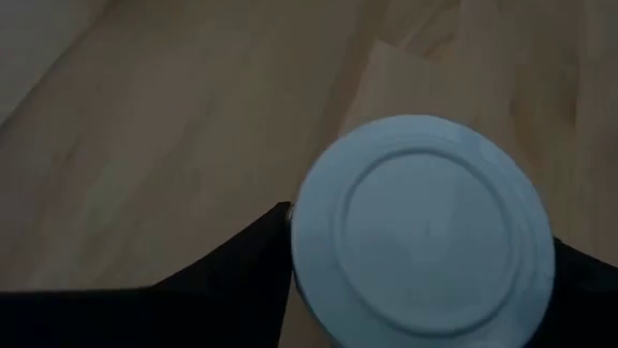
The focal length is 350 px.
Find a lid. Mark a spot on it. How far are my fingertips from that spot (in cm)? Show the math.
Where the fingertips would meet: at (377, 218), depth ≈ 11.0 cm
Lid: at (423, 240), depth ≈ 6.0 cm
Forward = object depth - fingertip depth = 6.0 - 11.0 = -5.0 cm
Right of the fingertips ≈ 0.3 cm
Down from the fingertips ≈ -0.5 cm
Straight-line distance = √(forward² + right² + down²) = √((-5.0)² + 0.3² + (-0.5)²) = 5.0 cm
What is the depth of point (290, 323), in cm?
14.9
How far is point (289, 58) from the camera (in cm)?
19.4
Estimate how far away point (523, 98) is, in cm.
22.1
